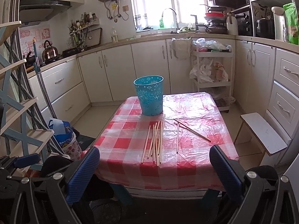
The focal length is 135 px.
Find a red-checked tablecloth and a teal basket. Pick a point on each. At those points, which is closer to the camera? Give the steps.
Red-checked tablecloth: at (130, 138), depth ~ 50.0 cm
Teal basket: at (149, 98), depth ~ 57.5 cm
Compare the depths: 50.0 < 57.5
Closer: red-checked tablecloth
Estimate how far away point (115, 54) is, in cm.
137.9
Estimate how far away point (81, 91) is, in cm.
158.4
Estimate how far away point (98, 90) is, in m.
1.65
